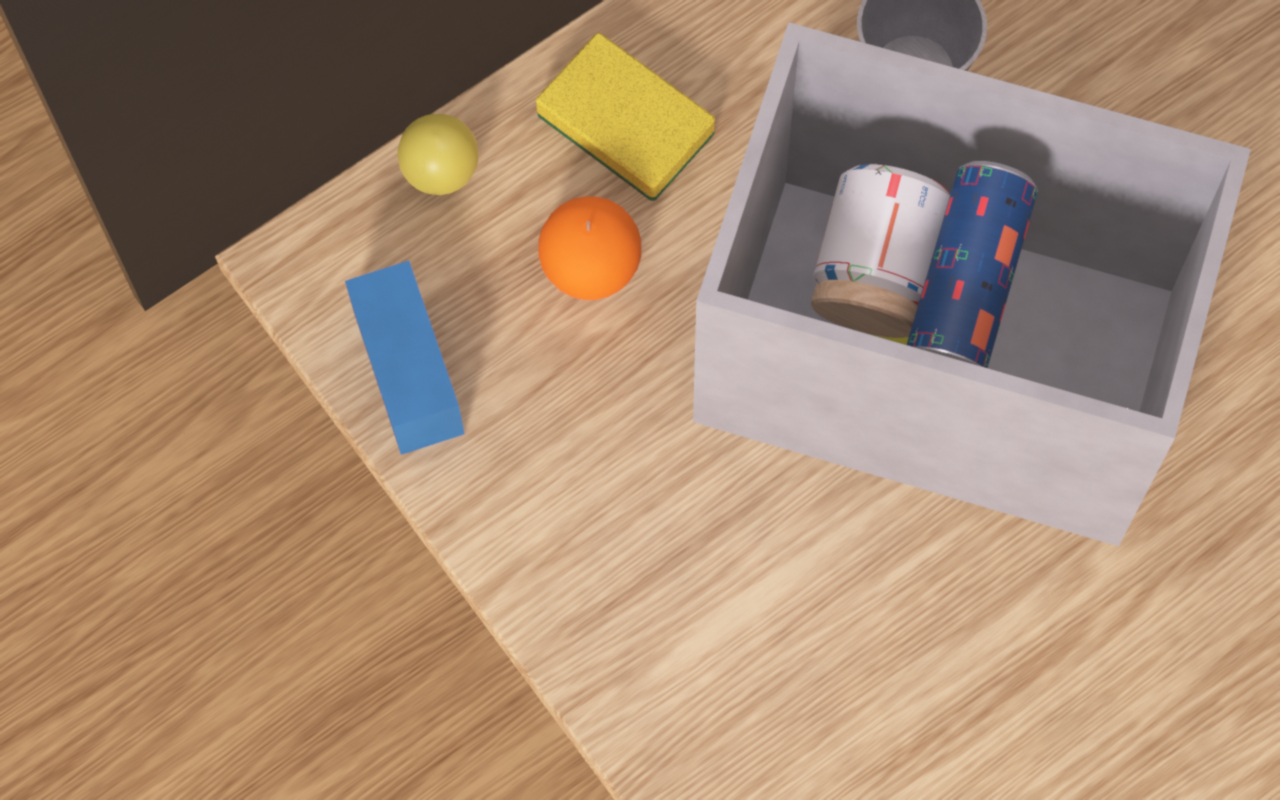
<question>How far is the sponge at [625, 116] from where the picture was taken?
A. 1.96 metres
B. 3.32 metres</question>
<answer>A</answer>
<question>How far is the block at [405, 357] from where the picture was taken?
A. 1.86 metres
B. 4.00 metres</question>
<answer>A</answer>
<question>How far is the ball at [438, 154] from where the picture was taken?
A. 0.21 metres
B. 0.92 metres
C. 1.92 metres
D. 0.44 metres</question>
<answer>C</answer>
